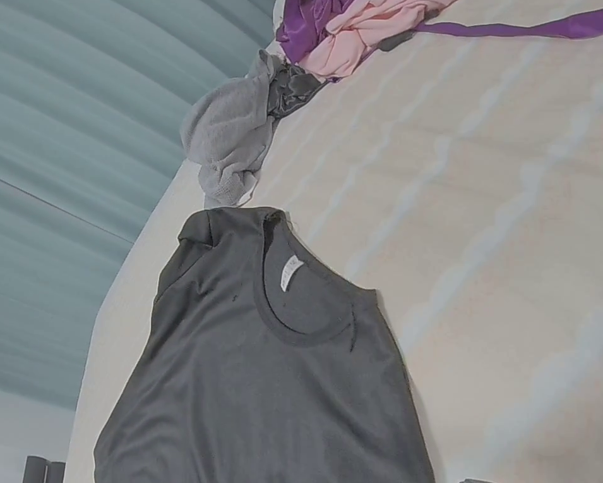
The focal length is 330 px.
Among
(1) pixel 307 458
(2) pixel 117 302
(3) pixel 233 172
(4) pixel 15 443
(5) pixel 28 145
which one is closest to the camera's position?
(1) pixel 307 458

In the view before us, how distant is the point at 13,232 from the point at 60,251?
0.289 metres

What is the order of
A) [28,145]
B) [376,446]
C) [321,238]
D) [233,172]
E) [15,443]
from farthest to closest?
[15,443] > [28,145] > [233,172] > [321,238] > [376,446]

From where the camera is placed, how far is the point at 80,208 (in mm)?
1531

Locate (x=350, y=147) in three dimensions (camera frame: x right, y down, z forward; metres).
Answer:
(0.049, -0.095, 0.334)

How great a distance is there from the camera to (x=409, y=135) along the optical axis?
0.895ft

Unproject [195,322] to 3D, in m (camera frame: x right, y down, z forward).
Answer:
(-0.136, 0.099, 0.397)

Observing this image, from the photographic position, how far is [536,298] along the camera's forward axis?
132mm

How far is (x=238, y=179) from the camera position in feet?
1.563

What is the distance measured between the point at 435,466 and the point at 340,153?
0.971 feet

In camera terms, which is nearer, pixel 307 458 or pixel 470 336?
pixel 470 336

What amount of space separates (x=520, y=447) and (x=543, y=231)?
105mm

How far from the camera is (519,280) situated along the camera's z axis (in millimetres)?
143

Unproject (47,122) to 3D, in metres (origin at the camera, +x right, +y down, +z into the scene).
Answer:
(-1.167, -0.621, 1.308)

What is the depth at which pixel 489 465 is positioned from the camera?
10.5cm

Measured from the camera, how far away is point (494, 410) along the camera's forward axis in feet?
0.387

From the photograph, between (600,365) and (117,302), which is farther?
(117,302)

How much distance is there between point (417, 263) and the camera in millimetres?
198

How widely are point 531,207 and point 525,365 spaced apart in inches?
3.39

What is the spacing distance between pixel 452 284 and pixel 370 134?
198mm

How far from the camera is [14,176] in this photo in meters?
1.339

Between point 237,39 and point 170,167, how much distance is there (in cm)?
68.0

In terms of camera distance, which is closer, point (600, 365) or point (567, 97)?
point (600, 365)
